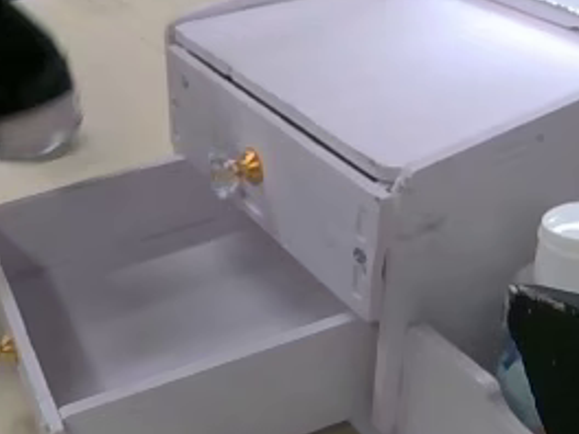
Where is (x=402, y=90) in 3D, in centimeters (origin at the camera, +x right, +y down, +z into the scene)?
(3.8, -4.4, 31.0)

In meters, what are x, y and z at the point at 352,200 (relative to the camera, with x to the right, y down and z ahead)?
(0.018, -0.005, 0.276)

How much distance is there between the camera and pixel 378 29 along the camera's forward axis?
1.207ft

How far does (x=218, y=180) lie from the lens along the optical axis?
1.056 ft

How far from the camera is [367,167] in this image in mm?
272

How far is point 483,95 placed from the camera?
30.6 cm

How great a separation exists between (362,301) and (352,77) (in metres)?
0.09

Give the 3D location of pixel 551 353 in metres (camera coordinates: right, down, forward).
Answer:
(0.028, 0.015, 0.099)

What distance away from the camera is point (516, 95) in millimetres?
305

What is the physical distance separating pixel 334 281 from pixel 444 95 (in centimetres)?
7.4

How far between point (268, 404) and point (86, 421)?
0.224 feet

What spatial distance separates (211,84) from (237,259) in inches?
3.83

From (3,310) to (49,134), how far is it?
0.239 feet

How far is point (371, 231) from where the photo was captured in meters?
0.27

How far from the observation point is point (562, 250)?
0.25 m

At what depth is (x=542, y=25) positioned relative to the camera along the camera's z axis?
364 millimetres

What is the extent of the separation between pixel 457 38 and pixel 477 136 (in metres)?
0.09

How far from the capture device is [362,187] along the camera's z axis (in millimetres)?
268
